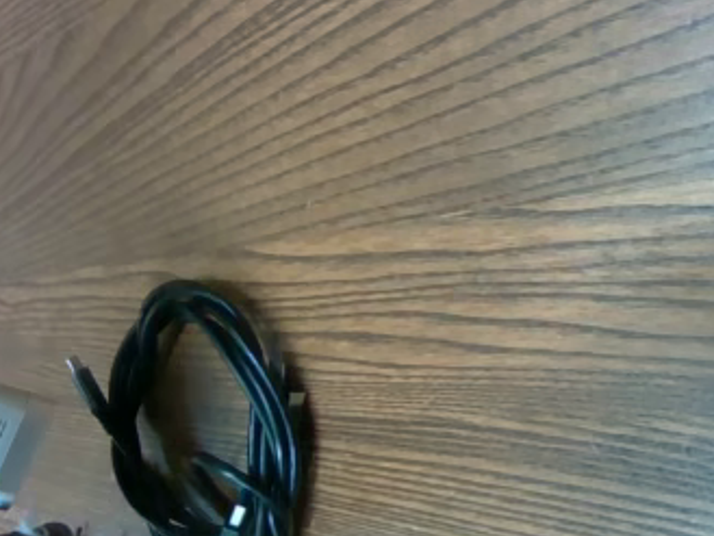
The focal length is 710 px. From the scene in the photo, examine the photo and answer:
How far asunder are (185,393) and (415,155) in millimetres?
190

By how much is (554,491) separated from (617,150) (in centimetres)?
11.1

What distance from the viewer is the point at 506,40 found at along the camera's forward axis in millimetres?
209

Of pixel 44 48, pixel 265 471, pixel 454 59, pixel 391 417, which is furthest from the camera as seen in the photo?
pixel 44 48

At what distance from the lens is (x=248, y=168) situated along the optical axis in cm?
30.0

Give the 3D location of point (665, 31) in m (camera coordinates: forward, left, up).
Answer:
(0.177, -0.080, 0.062)

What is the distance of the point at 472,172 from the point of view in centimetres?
22.5

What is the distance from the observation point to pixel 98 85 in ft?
1.202

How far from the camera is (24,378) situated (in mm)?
490

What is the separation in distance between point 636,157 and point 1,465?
24.3 cm

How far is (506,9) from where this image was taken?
0.208 meters

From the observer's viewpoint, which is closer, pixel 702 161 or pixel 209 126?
pixel 702 161

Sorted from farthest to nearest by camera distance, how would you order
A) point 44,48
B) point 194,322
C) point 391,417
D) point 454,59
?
1. point 44,48
2. point 194,322
3. point 391,417
4. point 454,59

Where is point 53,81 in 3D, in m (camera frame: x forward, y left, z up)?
(0.395, 0.156, 0.097)

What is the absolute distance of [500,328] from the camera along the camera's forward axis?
0.227 metres

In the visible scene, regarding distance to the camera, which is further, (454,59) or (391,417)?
(391,417)

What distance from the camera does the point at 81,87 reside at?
378 millimetres

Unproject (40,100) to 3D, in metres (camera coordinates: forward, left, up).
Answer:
(0.410, 0.169, 0.090)

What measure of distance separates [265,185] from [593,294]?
14.6 centimetres

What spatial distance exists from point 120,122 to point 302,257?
0.438 feet

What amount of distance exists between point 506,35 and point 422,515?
6.87 inches

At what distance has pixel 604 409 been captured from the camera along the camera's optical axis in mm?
205
